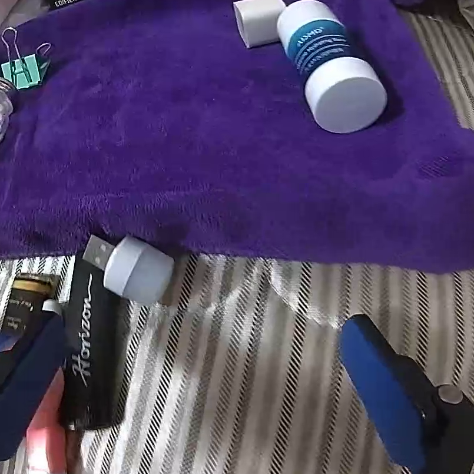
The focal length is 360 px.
Q: Estimate how far from the lens the white USB plug is.
A: 62 mm B: 131 mm
A: B
Q: Estimate how far from the lens the black Horizon tube at <93, 346> is.
A: 81 mm B: 133 mm
A: B
Q: Estimate how far from the lens the pink tube at <49, 452> is.
A: 112 mm B: 218 mm
A: A
Q: Estimate how far from the lens the dark gold-capped tube at <28, 296> is.
A: 155 mm B: 71 mm C: 340 mm
A: A
Q: width check, the white USB plug vs 10 mm: is it wider
A: Yes B: No
A: A
